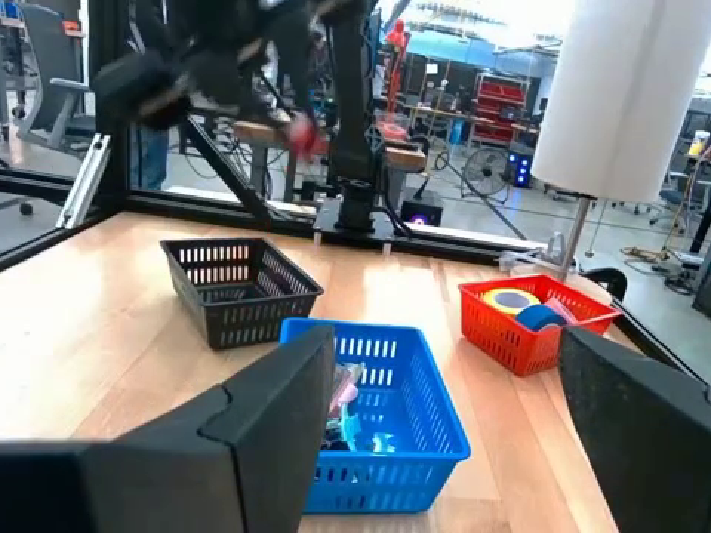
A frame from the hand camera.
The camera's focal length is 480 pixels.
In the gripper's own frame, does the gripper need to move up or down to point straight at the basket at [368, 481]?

down

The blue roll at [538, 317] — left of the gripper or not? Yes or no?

No

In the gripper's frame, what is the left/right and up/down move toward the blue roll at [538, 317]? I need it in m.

0.115 to the right, 0.153 down

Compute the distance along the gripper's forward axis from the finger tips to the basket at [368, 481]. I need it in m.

0.110

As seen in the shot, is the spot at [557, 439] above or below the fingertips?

Below

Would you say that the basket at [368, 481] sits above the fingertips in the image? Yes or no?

No

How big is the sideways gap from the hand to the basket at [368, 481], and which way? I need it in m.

0.032 to the left

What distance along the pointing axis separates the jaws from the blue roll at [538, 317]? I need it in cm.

32.0

